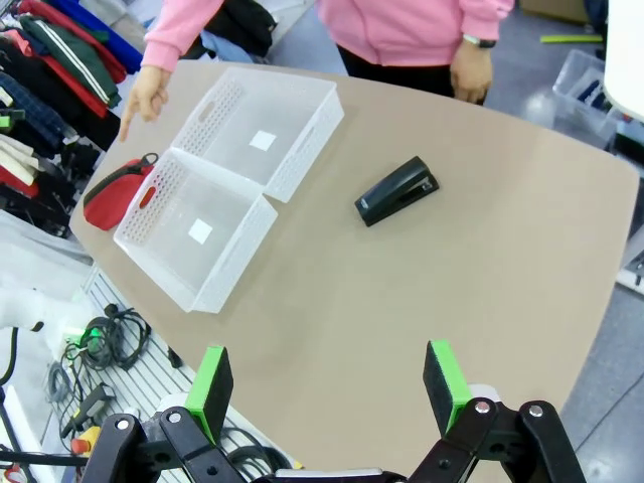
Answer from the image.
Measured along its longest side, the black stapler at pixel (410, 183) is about 4 inches.
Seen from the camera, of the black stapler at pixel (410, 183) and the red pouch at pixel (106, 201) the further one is the red pouch.
